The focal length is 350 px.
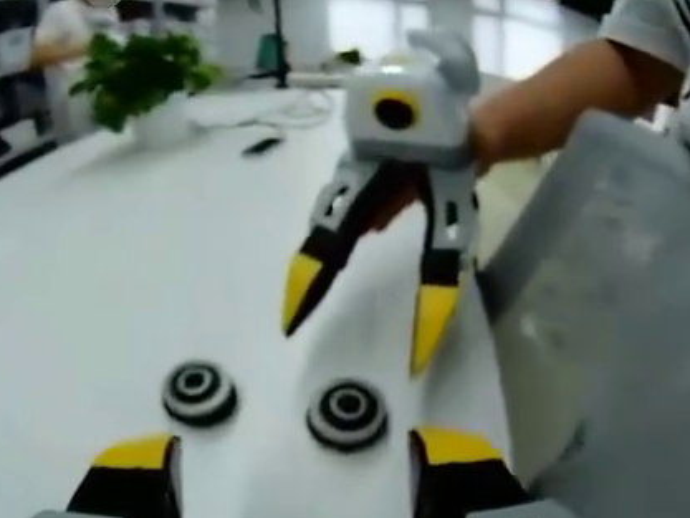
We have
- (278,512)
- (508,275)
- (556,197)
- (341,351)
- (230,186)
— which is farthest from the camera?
(230,186)

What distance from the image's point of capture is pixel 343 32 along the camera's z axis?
159.17 inches

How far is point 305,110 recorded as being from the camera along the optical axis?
41.41 inches

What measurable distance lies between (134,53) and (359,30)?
4.389 meters

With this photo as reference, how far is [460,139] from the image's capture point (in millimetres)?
193

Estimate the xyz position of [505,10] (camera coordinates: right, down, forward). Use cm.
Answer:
(233.4, -332.6, 353.5)

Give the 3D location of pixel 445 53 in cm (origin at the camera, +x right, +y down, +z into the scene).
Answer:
(6.3, -11.8, 17.4)

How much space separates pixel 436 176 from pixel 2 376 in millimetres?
360

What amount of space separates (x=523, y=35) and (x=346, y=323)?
5.225m

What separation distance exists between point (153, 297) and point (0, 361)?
0.159 meters

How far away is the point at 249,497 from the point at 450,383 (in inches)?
5.56

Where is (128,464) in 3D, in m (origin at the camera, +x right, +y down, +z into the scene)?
(-0.058, 0.057, 0.071)

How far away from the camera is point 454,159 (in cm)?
20.6

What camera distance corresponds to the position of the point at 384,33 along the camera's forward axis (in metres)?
3.993

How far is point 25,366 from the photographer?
0.181 m

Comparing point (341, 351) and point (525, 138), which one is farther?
point (525, 138)

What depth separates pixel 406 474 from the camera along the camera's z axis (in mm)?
160

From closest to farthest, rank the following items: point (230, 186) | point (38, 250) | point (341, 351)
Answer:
point (341, 351) → point (38, 250) → point (230, 186)

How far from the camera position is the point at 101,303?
10.03 inches

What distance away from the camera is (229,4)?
145.78 inches

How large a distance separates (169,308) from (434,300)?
0.672 feet

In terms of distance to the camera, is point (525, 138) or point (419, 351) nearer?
point (419, 351)

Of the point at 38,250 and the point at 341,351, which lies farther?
the point at 38,250
